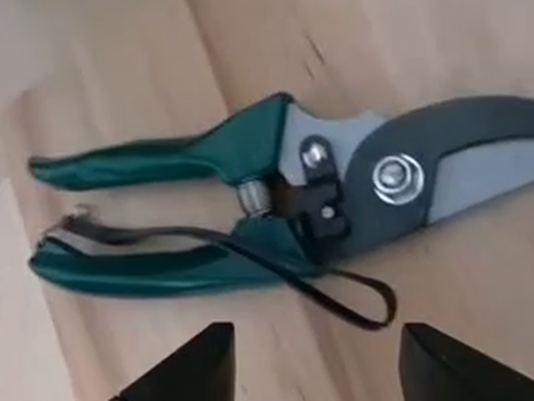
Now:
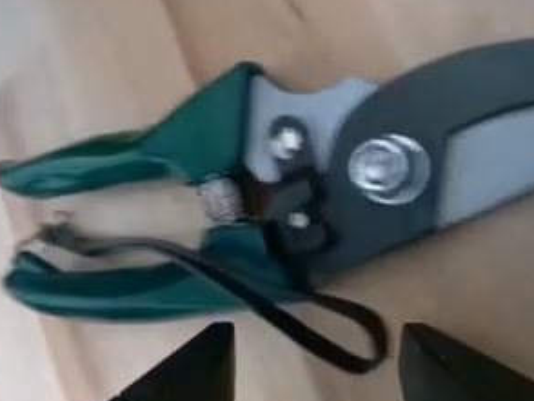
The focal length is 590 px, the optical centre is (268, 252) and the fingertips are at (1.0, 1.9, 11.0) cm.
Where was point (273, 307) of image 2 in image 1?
[298, 280]
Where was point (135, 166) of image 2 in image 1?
[179, 166]
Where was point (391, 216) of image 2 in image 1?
[395, 213]
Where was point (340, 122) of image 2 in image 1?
[358, 143]
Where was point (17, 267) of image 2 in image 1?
[41, 250]
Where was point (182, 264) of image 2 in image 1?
[221, 246]
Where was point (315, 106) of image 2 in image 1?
[339, 129]
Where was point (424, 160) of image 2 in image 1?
[421, 174]
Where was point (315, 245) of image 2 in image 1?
[338, 232]
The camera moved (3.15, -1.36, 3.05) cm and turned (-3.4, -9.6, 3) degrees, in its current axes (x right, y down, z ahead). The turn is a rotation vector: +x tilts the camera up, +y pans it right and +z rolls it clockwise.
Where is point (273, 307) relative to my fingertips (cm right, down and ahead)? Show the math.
In image 1: (298, 280)
Lens distortion: small
Without the rotation = (298, 280) rotated by (3.4, 9.6, -3) degrees = (399, 241)
Parallax in x = 399 − 273 = 126 px
Pixels from centre = 399 − 268 = 131 px
Depth = (focal length × move right − pixels from centre × move ahead) ÷ parallax = (590 × 3.15 − 131 × 3.05) ÷ 126 = (1858.5 − 399.55) ÷ 126 = 1458.95 ÷ 126 = 11.6 cm
Right of the camera = (x − centre x) × depth ÷ focal length = (273 − 268) × 11.6 ÷ 590 = 0.1 cm
Down from the camera = (y − centre y) × depth ÷ focal length = (307 − 252) × 11.6 ÷ 590 = 1.1 cm
Offset = (right, down, depth) − fingertips = (0.1, 1.1, 11.6) − (1.0, 1.9, 11.0) = (-0.9, -0.8, 0.6) cm
Between the fingers? maybe
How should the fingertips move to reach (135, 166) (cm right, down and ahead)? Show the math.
In image 1: (179, 166)
Lens distortion: small
Without the rotation = (179, 166) rotated by (3.4, 9.6, -3) degrees = (273, 133)
Parallax in x = 273 − 135 = 138 px
Pixels from centre = 273 − 268 = 5 px
Depth = (focal length × move right − pixels from centre × move ahead) ÷ parallax = (590 × 3.15 − 5 × 3.05) ÷ 138 = (1858.5 − 15.25) ÷ 138 = 1843.25 ÷ 138 = 13.4 cm
Right of the camera = (x − centre x) × depth ÷ focal length = (135 − 268) × 13.4 ÷ 590 = -3.0 cm
Down from the camera = (y − centre y) × depth ÷ focal length = (166 − 252) × 13.4 ÷ 590 = -2.0 cm
Offset = (right, down, depth) − fingertips = (-3.0, -2.0, 13.4) − (1.0, 1.9, 11.0) = (-4.0, -3.9, 2.4) cm
Between the fingers? no
